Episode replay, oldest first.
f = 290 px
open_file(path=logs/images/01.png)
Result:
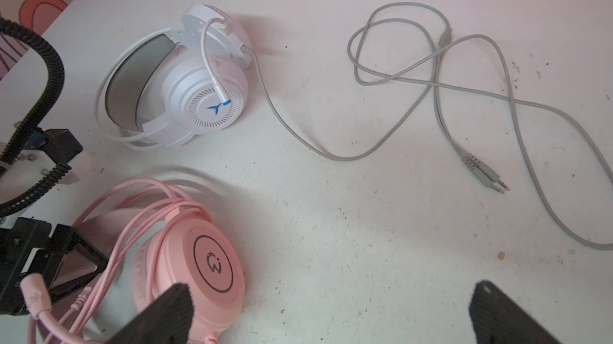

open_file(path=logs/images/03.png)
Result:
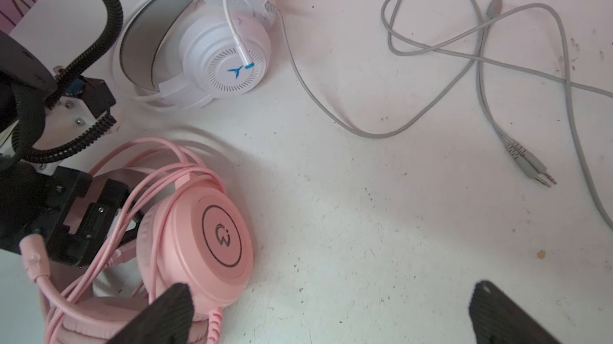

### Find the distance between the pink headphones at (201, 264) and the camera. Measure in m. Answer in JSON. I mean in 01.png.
{"value_m": 0.249}

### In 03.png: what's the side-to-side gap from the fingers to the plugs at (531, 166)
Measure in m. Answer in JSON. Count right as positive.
{"right_m": 0.197}

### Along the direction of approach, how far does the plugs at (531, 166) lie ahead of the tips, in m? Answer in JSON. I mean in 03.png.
{"value_m": 0.174}

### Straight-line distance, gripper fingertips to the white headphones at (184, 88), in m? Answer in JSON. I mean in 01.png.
{"value_m": 0.287}

